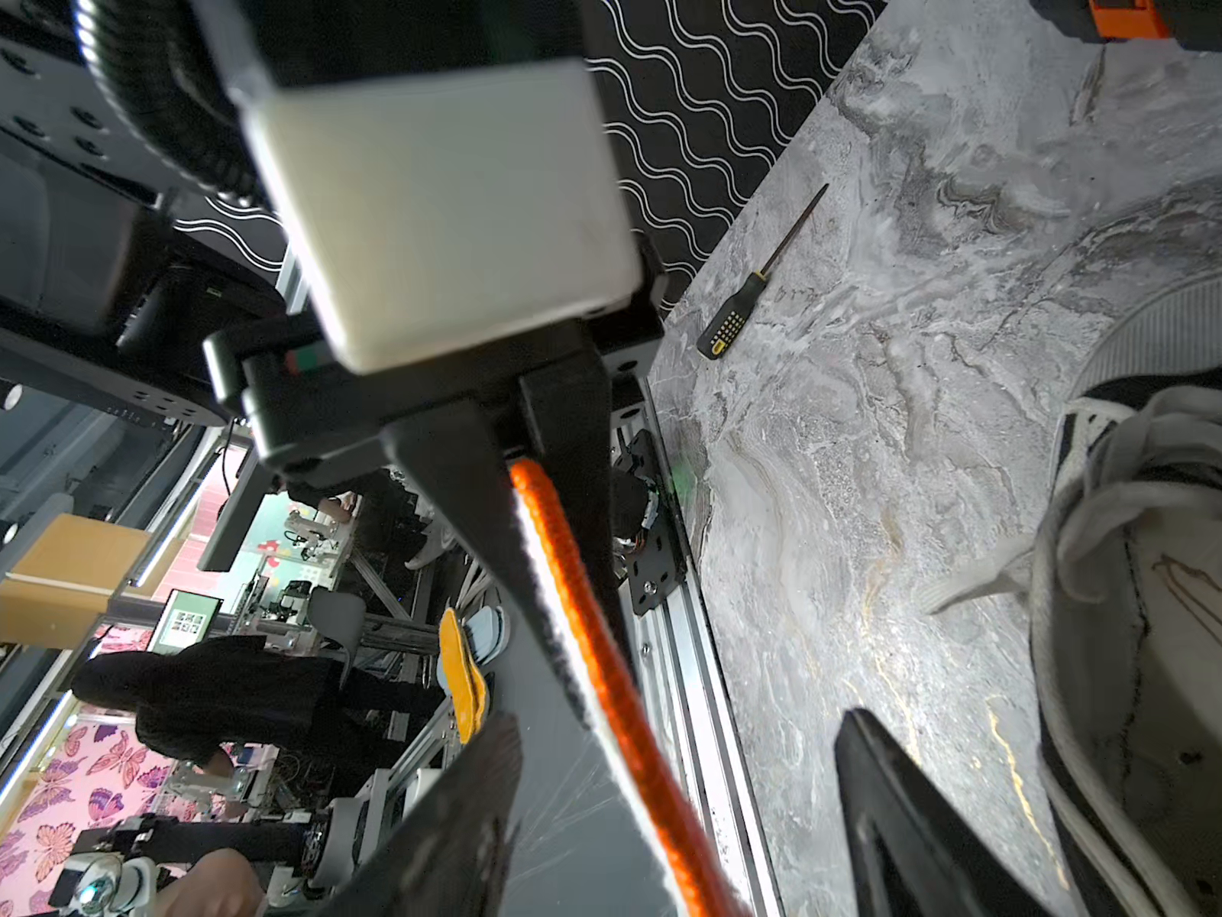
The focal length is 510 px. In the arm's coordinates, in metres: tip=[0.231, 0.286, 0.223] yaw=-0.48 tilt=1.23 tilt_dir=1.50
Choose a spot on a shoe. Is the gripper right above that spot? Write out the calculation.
Shoe: pixel (1190, 717)
Going straight down, the gripper lands at: (684, 741)
Offset right in the image ≈ 0.050 m
Offset up in the image ≈ 0.017 m
Image right, in the arm's axes = (cos(yaw), sin(yaw)) = (cos(-0.48), sin(-0.48)) = (0.887, -0.462)
Image up, in the arm's axes = (-sin(yaw), cos(yaw)) = (0.462, 0.887)
Move = offset right × image right + offset up × image up = 0.050 × (0.887, -0.462) + 0.017 × (0.462, 0.887) = (0.052, -0.008) m
Target = tip + move = (0.231, 0.286) + (0.052, -0.008) = (0.283, 0.278) m
Length of the move = √(0.052² + (-0.008)²) = 0.053 m
Lined up (within 0.02 m)? 0.053 ≥ 0.02, so no
